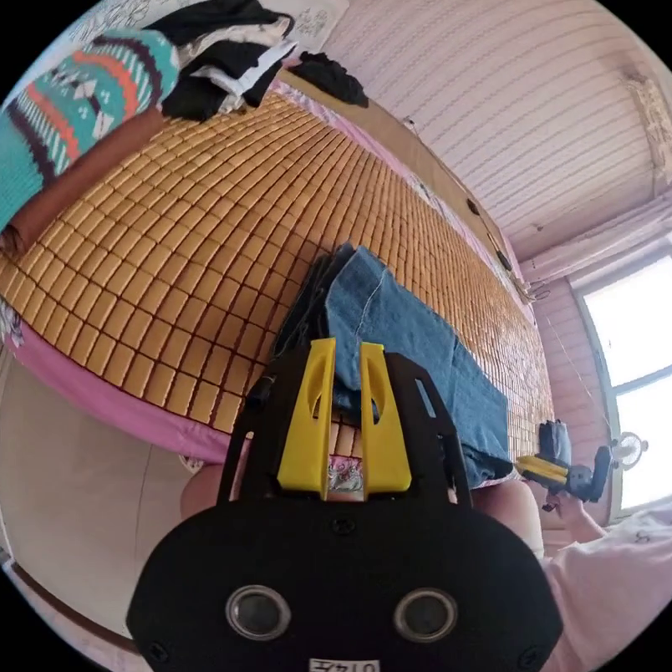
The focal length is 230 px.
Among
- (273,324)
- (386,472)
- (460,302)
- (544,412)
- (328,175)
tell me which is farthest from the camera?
(544,412)

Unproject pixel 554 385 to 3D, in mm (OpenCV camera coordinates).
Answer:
(1851, 419, 1438)

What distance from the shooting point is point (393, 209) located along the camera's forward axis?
0.614 meters

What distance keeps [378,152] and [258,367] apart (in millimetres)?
899

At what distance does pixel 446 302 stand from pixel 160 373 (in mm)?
669

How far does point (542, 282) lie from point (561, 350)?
65.7 centimetres

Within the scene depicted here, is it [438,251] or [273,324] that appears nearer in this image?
[273,324]

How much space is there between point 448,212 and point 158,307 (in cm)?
114.9

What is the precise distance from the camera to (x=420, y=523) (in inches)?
1.72

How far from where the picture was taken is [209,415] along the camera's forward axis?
0.224 metres

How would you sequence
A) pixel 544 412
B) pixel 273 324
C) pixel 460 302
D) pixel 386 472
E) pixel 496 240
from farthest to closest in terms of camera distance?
1. pixel 496 240
2. pixel 544 412
3. pixel 460 302
4. pixel 273 324
5. pixel 386 472

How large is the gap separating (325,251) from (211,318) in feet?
0.732

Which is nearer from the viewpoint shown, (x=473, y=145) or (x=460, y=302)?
(x=460, y=302)

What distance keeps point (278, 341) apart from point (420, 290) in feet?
1.333

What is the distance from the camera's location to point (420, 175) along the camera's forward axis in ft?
3.039

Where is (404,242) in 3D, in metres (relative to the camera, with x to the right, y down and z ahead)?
(0.178, -0.249, 0.585)

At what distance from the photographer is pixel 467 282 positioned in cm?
77.2

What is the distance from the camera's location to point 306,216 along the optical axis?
39.3 cm

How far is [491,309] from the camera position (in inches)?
33.24

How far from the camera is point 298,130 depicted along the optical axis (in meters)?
0.485

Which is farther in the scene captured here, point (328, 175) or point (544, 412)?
point (544, 412)

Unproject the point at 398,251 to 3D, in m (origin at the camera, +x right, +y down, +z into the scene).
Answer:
(0.153, -0.212, 0.554)

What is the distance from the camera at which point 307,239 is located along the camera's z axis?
0.377 metres
